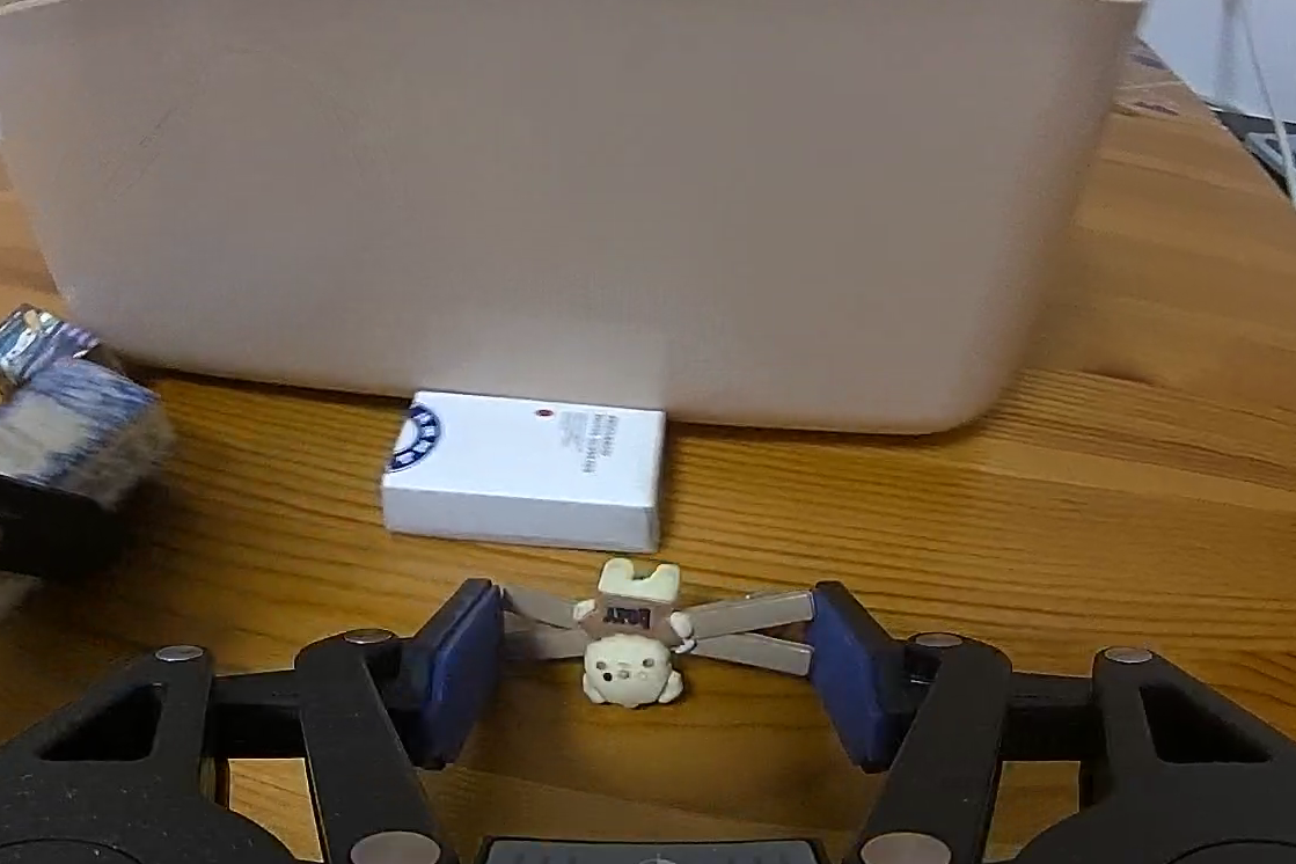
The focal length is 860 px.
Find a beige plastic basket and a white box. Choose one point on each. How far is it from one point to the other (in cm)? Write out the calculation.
Beige plastic basket: at (741, 140), depth ≈ 14.6 cm
White box: at (477, 465), depth ≈ 18.0 cm
Difference in the image plane ≈ 7.9 cm
Depth difference = 18.0 - 14.6 = 3.4 cm
Straight-line distance = √(difference in the image plane² + depth difference²) = √(7.9² + 3.4²) = 8.6 cm
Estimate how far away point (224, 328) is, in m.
0.194
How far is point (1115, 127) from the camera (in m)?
0.392
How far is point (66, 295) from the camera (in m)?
0.199
